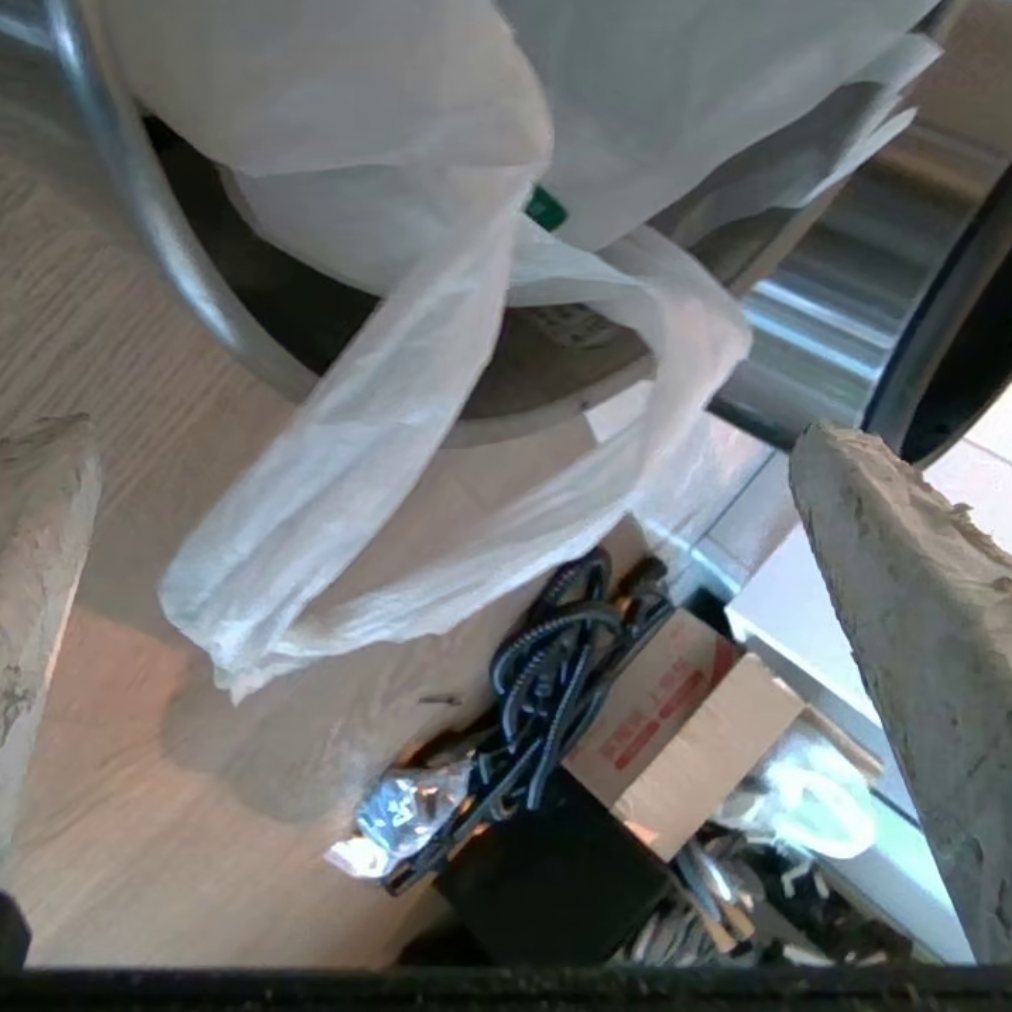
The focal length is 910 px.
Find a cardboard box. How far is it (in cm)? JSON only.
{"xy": [747, 713], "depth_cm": 129.4}
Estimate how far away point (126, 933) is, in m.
0.867
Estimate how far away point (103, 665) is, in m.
0.623
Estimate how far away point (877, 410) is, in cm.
31.2
